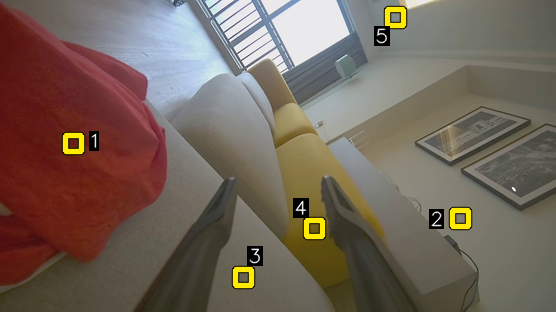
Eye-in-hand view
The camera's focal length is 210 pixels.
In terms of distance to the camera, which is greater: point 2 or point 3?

point 2

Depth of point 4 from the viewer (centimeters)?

87 centimeters

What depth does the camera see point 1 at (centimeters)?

14 centimeters

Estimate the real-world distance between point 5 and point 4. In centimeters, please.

273 centimeters

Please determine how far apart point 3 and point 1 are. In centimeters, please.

31 centimeters

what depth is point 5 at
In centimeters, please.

242 centimeters

